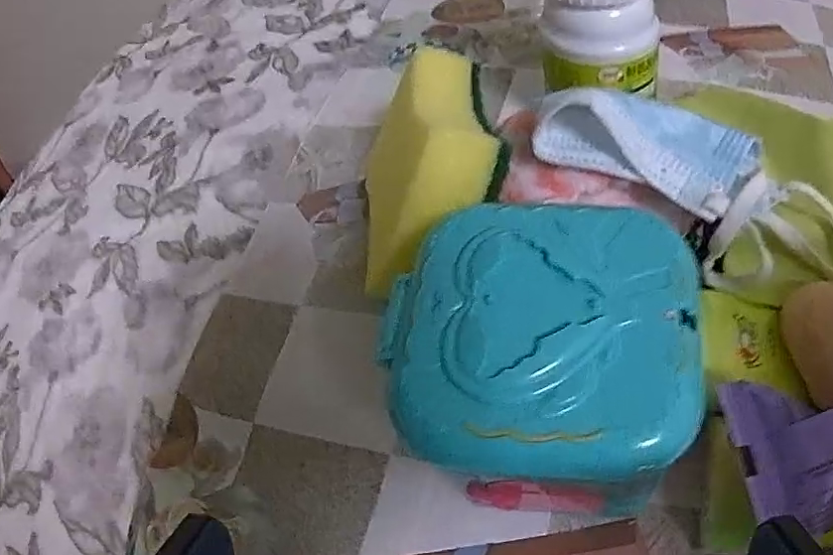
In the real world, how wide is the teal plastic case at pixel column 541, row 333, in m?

0.086 m

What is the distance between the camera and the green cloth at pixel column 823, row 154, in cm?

22.7 cm

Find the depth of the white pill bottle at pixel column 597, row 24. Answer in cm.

23.8 cm

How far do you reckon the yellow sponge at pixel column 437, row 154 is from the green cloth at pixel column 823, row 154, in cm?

16.9 cm

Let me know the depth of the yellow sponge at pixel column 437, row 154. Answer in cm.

18.9 cm

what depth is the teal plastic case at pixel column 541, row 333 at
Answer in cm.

15.3 cm

